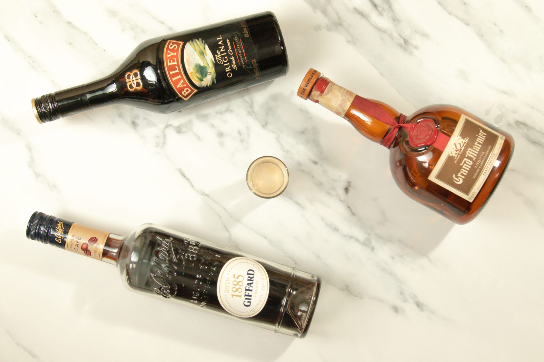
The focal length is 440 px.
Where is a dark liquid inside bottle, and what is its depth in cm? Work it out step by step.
Pixel: (201, 280)
Endpoints: (131, 254), (314, 308)
Apparent span = √((314 - 131)² + (308 - 254)²) = 191 px
Physical span ≈ 22.0 cm
Distance from the camera = focal length × physical span / apparent span = 440 × 22.0 / 191 = 50.7 cm
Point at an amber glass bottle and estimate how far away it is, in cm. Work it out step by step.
Pixel: (425, 147)
Endpoints: (303, 80), (495, 184)
Apparent span = √((495 - 303)² + (184 - 80)²) = 218 px
Physical span ≈ 23.5 cm
Distance from the camera = focal length × physical span / apparent span = 440 × 23.5 / 218 = 47.4 cm
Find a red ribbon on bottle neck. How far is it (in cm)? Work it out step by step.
Pixel: (397, 126)
Endpoints: (351, 103), (445, 146)
Apparent span = √((445 - 351)² + (146 - 103)²) = 103 px
Physical span ≈ 11.1 cm
Distance from the camera = focal length × physical span / apparent span = 440 × 11.1 / 103 = 47.4 cm
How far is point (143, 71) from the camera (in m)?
0.500
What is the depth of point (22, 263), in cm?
58.3
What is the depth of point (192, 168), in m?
0.580
